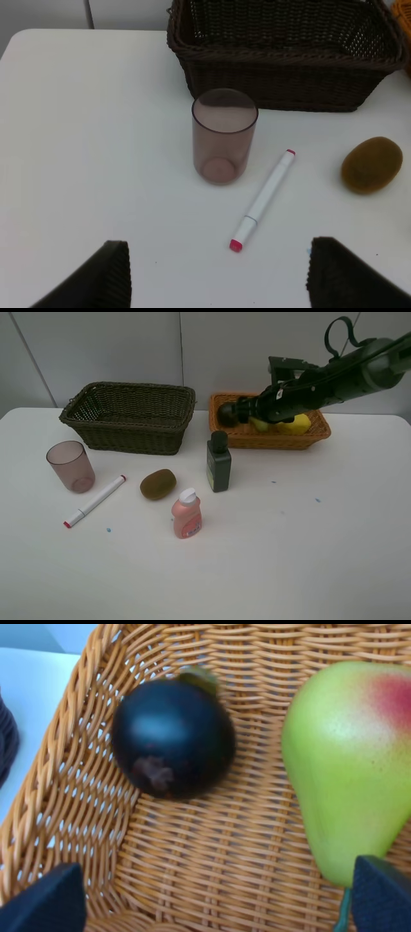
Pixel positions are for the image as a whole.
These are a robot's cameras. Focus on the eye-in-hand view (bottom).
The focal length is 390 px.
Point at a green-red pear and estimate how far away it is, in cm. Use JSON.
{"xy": [351, 765], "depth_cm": 16.0}
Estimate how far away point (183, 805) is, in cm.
23.0
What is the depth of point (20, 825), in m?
0.160
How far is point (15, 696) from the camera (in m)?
0.292
